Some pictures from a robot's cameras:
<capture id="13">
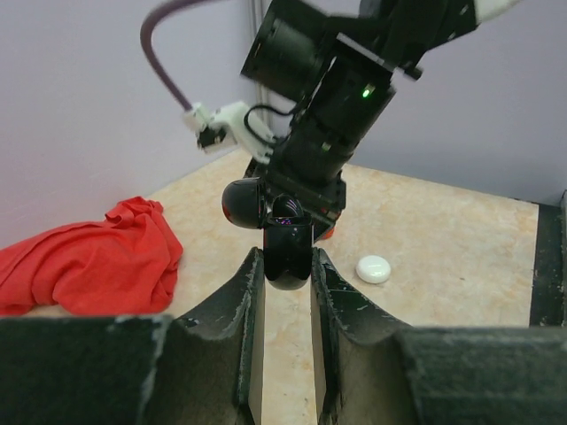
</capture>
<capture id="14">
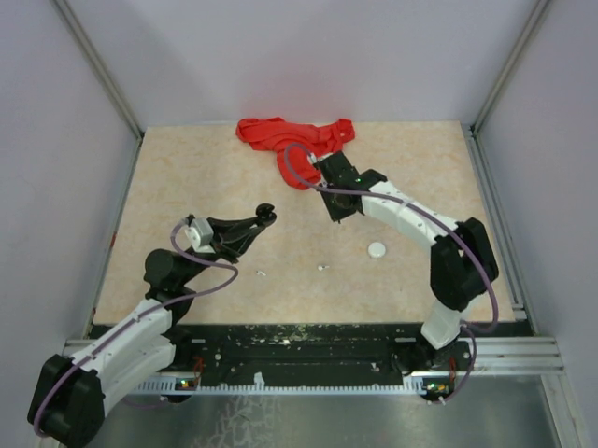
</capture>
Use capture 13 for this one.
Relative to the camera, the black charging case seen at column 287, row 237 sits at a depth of 131 millimetres.
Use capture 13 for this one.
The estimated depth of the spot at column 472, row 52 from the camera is 654 millimetres.
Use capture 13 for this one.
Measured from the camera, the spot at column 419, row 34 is 230 millimetres away.
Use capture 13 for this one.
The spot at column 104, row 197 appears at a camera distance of 665 millimetres.
